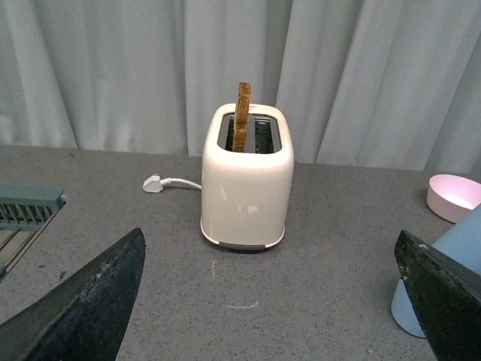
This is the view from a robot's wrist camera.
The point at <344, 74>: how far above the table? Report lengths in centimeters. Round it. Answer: 21
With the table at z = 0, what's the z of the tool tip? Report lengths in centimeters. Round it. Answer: 28
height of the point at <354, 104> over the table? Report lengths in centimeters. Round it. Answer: 15
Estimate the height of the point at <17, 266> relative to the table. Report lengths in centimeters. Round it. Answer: 0
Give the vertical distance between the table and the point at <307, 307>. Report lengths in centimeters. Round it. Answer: 0
